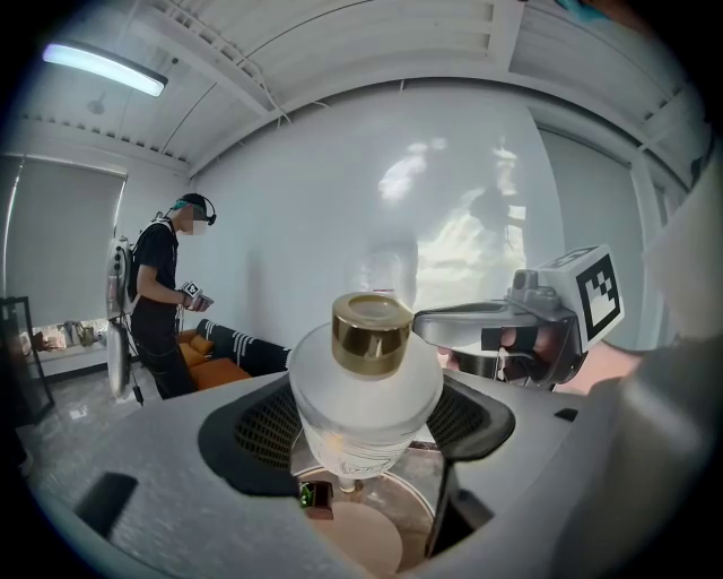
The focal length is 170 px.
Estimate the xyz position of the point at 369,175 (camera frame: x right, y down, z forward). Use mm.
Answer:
(52, -718, 974)

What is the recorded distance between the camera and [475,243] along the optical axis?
0.819 metres

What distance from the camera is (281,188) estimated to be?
119.7 centimetres

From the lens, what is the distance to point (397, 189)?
0.929m

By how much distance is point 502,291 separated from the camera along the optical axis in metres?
0.784

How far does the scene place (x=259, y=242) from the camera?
1.283 meters

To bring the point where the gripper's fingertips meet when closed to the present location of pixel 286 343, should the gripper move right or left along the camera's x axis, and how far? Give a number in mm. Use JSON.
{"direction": "left", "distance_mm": 599}

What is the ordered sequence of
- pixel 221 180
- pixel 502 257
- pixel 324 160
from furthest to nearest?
pixel 221 180
pixel 324 160
pixel 502 257

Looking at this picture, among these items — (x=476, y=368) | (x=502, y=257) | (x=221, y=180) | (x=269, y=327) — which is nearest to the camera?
(x=476, y=368)

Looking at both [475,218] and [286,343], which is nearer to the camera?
[475,218]

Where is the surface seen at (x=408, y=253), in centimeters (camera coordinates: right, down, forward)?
(26.3, -19.3, 93.2)

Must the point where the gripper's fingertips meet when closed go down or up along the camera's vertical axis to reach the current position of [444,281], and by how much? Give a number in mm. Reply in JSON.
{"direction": "up", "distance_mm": 92}

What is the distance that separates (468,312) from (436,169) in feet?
3.544

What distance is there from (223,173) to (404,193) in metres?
2.201

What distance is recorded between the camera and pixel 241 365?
126.8 centimetres

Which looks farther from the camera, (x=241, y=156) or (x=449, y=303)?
(x=241, y=156)

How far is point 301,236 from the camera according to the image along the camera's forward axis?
1.147 m

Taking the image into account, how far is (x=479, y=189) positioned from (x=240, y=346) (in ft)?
7.120

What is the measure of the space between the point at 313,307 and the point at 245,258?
0.839 meters

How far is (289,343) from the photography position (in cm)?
122.4

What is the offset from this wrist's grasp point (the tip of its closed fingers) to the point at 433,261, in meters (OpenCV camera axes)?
(0.386, -0.199, 0.784)

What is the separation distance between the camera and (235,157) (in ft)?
4.691

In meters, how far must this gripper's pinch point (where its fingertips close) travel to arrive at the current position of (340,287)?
0.970

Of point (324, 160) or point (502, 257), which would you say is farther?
point (324, 160)

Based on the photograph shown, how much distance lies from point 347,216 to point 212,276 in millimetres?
1670

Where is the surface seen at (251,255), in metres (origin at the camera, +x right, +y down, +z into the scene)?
(-0.962, -0.288, 1.321)

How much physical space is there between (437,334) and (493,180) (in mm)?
1151
